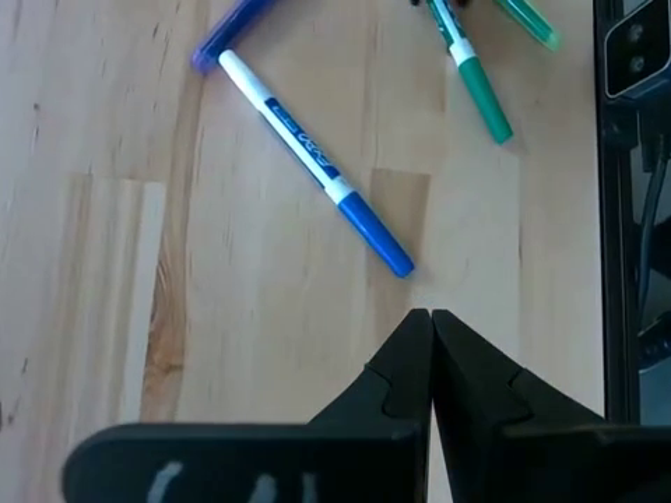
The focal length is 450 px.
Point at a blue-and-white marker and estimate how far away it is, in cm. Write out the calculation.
Location: (345, 197)
Edges: (222, 52), (408, 271)
Size in the image = sqrt((408 - 222)^2 + (271 - 52)^2) = 287 px
Real size: about 13.9 cm
Depth = focal length * real size / size in the image = 450 * 13.9 / 287 = 21.8 cm
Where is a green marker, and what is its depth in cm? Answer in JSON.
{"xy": [464, 56], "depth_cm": 24.5}
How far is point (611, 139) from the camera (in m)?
0.265
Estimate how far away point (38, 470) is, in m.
0.181
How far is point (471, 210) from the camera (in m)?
0.241
